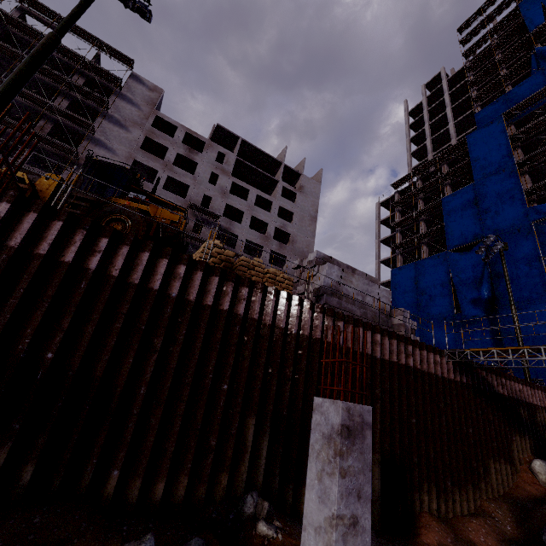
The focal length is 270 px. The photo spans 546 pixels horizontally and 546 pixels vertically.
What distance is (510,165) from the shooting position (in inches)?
1188

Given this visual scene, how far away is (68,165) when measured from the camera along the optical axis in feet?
94.9

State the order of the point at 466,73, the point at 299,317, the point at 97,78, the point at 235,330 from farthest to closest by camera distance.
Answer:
1. the point at 466,73
2. the point at 97,78
3. the point at 299,317
4. the point at 235,330

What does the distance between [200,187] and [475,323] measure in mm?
35621

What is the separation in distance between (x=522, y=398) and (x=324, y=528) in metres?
18.8

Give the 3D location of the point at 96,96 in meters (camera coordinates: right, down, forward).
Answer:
(-20.16, -20.16, 31.23)

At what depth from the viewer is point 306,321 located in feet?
30.8

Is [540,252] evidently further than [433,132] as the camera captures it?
No

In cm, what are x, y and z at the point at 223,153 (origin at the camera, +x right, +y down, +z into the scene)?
(-718, -1755, 3997)

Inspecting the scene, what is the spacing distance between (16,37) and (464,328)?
57.7m

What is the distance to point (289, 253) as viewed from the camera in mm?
40938

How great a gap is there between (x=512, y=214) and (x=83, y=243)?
121 feet

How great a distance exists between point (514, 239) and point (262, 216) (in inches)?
1152

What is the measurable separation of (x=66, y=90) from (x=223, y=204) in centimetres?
2105

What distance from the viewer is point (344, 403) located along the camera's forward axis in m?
3.76

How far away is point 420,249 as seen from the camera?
131 feet

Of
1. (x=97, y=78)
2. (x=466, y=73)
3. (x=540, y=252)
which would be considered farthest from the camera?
(x=466, y=73)

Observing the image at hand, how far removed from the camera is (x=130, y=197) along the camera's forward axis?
10867mm

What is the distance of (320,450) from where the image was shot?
3775 millimetres

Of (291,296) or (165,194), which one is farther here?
(165,194)

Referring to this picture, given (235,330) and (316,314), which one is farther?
(316,314)

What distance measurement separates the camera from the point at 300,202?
45250mm

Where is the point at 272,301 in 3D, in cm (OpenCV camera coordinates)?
(-1, 93, 888)
